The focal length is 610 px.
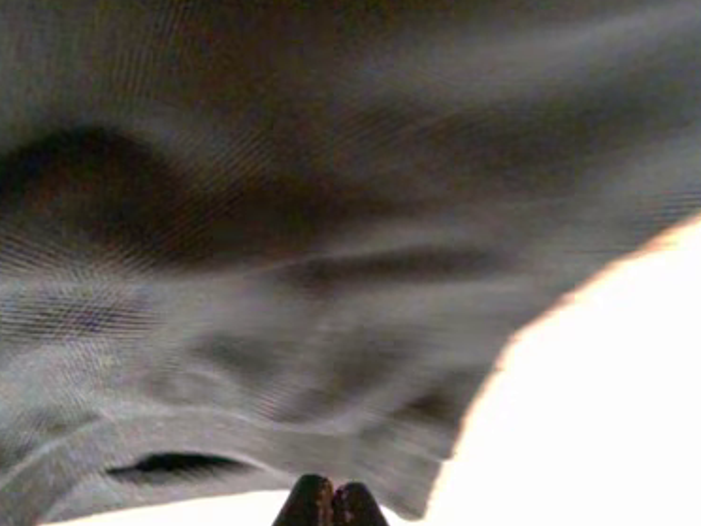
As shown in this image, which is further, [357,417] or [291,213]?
[357,417]

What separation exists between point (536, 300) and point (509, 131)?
0.110 ft

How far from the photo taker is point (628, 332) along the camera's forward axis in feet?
0.379

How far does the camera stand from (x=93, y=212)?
0.288 ft

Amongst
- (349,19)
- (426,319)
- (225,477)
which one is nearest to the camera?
(349,19)

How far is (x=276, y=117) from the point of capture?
0.086 metres

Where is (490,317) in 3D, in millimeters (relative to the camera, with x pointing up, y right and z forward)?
(-10, 25, 111)

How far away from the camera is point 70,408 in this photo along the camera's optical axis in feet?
0.374

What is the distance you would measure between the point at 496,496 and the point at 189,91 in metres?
0.119

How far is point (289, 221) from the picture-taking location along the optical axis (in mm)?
95

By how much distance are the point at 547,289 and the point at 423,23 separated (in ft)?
0.170

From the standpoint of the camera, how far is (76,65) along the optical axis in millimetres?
78

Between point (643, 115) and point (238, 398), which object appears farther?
point (238, 398)

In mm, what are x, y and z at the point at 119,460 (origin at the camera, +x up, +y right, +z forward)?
(-43, -50, 128)

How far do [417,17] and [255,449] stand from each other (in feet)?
0.290

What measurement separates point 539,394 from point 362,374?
0.039 m

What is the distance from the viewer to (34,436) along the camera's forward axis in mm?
117

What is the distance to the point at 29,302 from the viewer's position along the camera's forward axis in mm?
92

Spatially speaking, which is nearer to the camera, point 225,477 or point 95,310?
point 95,310

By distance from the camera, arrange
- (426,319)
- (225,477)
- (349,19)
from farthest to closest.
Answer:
(225,477)
(426,319)
(349,19)

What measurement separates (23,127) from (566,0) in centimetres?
7.2

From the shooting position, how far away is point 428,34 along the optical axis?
79mm

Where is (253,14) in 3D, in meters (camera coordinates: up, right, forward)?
(0.031, -0.012, 0.077)
